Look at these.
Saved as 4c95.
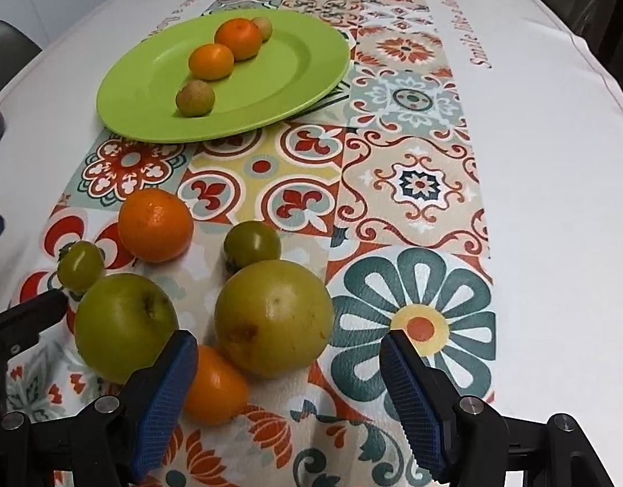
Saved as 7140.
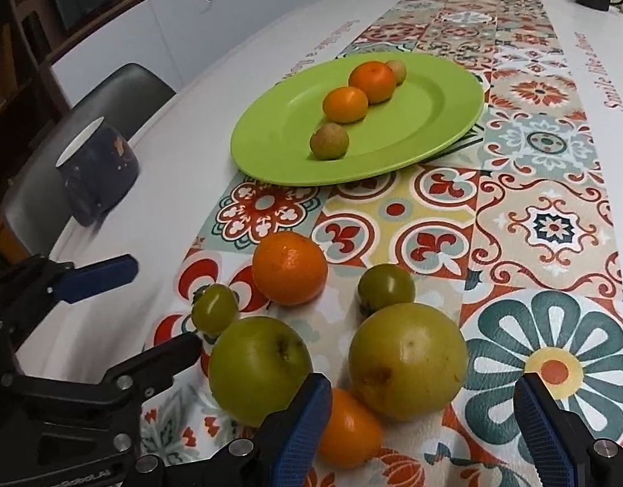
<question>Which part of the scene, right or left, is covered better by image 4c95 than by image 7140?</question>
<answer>right</answer>
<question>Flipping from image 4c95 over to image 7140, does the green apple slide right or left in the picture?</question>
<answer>right</answer>
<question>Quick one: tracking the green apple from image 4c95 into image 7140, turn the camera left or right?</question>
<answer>right</answer>
